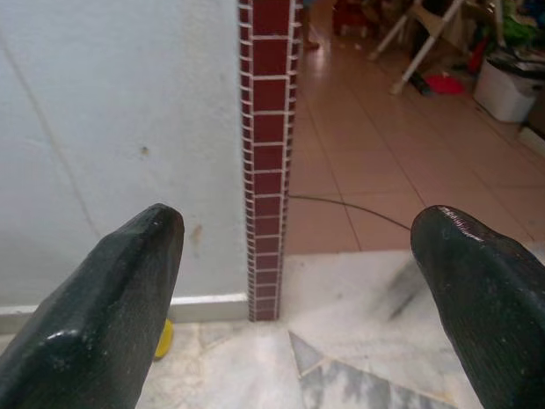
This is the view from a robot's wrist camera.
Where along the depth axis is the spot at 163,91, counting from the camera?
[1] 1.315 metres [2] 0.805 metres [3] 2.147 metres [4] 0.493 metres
[4]
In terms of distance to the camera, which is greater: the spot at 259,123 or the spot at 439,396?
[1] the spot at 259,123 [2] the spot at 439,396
[2]
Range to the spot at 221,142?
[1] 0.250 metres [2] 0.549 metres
[2]
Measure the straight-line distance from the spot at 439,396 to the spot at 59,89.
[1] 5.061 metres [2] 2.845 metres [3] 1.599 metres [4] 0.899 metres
[4]
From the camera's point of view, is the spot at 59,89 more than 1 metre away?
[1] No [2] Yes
[1]
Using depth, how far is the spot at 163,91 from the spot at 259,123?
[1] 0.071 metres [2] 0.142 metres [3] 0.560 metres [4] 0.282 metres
[2]
